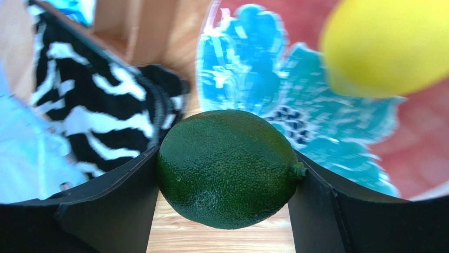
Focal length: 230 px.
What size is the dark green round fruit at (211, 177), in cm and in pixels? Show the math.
Physical size ~ 6.5 cm
Edge pixels: (169, 204), (281, 134)
Size in pixels = sqrt((281 - 169)**2 + (204 - 134)**2) = 132 px
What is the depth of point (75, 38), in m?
0.339
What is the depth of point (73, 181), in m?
0.418
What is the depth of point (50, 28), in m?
0.377
